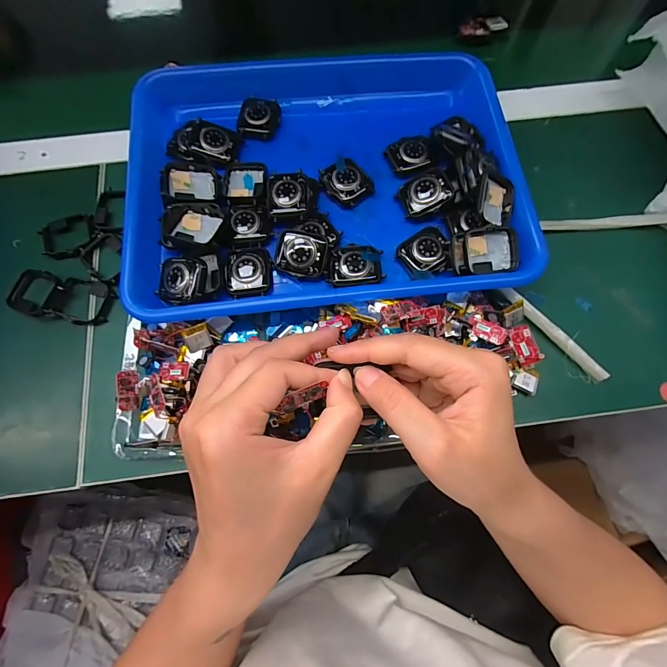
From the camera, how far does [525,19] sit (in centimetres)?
143.1

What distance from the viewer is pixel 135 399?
0.911 ft

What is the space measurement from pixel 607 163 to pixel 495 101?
0.396 feet

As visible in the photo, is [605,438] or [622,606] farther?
[605,438]

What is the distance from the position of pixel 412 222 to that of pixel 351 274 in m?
0.076

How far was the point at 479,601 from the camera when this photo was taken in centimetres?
31.1

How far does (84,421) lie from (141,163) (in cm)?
21.7

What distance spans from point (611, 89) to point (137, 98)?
444 mm

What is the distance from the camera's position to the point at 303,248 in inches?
11.41

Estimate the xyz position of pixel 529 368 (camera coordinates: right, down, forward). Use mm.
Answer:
(155, 28, 290)

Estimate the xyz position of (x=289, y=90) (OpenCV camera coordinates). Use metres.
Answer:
(-0.050, -0.275, 0.411)

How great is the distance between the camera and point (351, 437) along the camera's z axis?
0.179 m

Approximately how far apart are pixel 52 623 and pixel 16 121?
147.1 centimetres

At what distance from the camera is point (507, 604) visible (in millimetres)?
305

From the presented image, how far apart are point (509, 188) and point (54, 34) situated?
1690 millimetres

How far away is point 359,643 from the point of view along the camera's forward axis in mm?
251

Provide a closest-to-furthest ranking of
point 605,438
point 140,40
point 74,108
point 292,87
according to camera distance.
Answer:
point 292,87 < point 605,438 < point 74,108 < point 140,40

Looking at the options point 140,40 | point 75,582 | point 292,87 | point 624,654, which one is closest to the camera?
point 624,654

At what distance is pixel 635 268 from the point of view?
0.317m

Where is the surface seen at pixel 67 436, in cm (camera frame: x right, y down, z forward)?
(-20.9, 8.1, 28.6)

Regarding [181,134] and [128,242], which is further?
[181,134]

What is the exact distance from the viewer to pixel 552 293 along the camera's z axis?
1.039 feet

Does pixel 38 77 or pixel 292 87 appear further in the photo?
pixel 38 77
